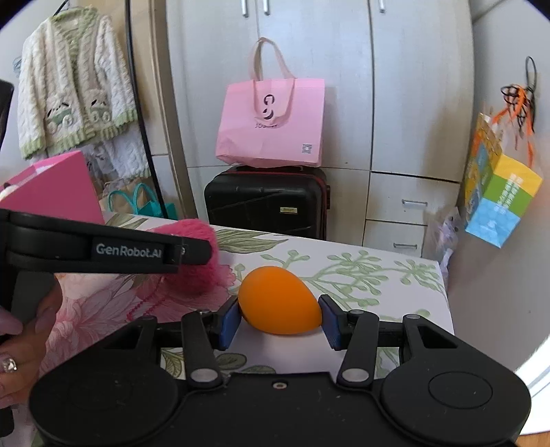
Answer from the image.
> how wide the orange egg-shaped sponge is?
4 cm.
